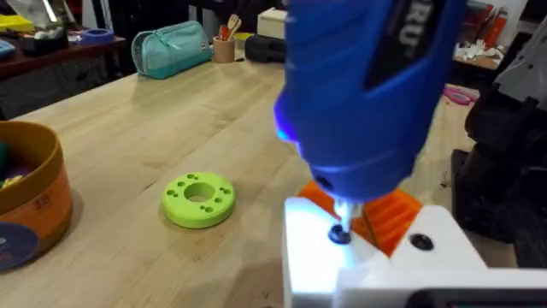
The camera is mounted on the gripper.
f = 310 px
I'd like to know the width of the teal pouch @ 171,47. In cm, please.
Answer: 11.5 cm
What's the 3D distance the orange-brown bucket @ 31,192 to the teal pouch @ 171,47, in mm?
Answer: 530 mm
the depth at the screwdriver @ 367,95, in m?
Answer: 0.095 m
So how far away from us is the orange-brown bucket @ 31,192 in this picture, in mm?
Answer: 280 mm
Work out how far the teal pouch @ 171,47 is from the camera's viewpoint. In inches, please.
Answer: 28.5 in
